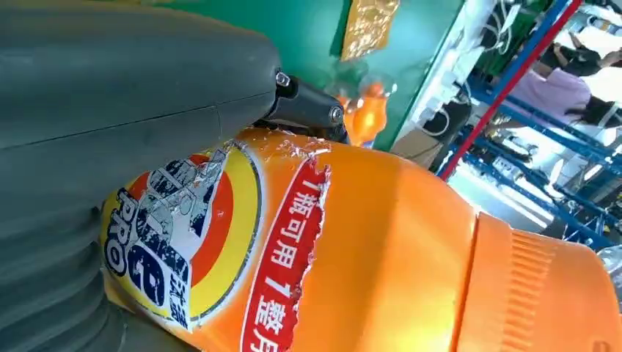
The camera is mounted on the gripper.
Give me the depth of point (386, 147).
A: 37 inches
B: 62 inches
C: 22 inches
A
